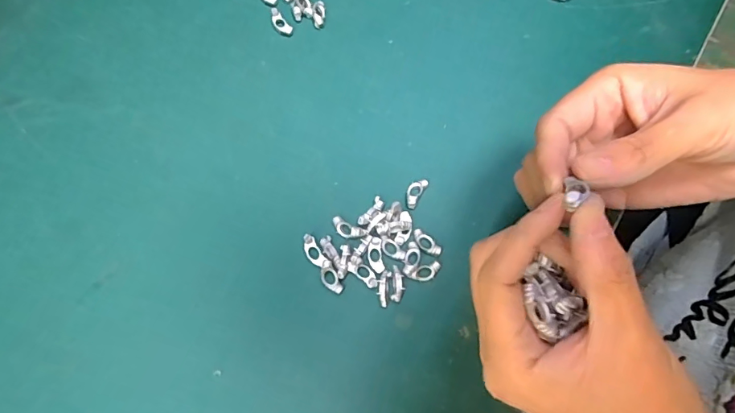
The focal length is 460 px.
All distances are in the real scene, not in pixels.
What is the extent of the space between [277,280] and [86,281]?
117 mm

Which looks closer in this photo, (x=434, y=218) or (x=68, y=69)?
(x=434, y=218)

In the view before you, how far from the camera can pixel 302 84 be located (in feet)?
1.062

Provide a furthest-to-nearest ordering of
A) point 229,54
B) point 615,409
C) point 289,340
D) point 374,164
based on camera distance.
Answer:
point 229,54, point 374,164, point 289,340, point 615,409

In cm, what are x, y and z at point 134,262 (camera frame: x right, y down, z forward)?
(-14.2, 3.4, 28.7)

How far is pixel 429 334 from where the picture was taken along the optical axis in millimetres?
268

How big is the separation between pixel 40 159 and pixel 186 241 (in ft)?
0.389

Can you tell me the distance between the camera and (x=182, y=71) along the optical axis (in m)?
0.331

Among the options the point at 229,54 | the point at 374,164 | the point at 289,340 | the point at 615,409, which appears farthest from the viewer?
the point at 229,54

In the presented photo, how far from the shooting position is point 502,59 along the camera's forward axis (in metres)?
0.327

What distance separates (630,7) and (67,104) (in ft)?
1.325

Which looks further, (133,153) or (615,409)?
(133,153)

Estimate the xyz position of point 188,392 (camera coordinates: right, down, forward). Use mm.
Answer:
(-100, 104, 263)

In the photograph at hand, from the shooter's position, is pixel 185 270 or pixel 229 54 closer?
pixel 185 270

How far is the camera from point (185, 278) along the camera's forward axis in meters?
0.284

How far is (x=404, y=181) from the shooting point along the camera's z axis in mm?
298

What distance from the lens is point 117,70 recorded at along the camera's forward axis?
1.089 ft

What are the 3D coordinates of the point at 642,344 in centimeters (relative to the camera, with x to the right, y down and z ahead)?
(9.5, 4.8, 15.7)

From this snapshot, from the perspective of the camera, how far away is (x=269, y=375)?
26.6 centimetres

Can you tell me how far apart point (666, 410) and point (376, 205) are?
0.579ft

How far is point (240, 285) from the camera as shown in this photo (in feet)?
0.923

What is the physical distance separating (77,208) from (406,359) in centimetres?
22.6

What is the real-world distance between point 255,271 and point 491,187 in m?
0.155
